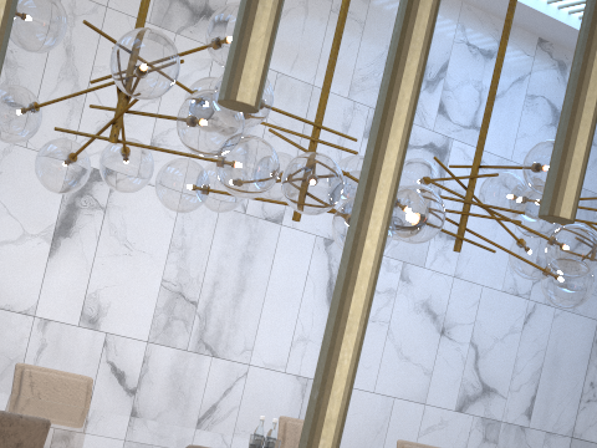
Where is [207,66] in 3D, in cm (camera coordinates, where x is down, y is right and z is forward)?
(-130, -76, 925)

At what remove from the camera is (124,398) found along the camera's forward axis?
8.88 meters

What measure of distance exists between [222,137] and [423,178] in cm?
210

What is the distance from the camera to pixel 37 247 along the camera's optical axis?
8471mm

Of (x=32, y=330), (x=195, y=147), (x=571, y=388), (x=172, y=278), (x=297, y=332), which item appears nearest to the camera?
(x=195, y=147)

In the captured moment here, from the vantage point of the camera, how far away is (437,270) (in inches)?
417

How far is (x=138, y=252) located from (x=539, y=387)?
4.66 meters

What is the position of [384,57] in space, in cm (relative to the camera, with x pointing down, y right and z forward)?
(-149, 77, 1022)

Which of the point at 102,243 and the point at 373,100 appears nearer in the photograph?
the point at 102,243

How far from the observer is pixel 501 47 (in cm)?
628

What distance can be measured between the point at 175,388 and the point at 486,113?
160 inches

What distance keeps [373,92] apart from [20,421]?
717cm

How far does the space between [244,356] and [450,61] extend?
344 centimetres

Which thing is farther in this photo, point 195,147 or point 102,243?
point 102,243

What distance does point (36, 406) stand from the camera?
18.1 ft

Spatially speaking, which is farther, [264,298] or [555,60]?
[555,60]

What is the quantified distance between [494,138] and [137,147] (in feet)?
19.7

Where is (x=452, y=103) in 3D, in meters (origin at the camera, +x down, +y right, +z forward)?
(-1.11, 1.43, 10.64)

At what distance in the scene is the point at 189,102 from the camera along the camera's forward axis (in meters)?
4.55

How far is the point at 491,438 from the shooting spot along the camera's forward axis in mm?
10990

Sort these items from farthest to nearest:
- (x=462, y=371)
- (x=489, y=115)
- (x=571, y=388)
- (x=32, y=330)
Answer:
(x=571, y=388), (x=462, y=371), (x=32, y=330), (x=489, y=115)

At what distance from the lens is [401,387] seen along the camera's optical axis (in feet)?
34.1

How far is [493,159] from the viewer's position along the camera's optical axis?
35.8ft
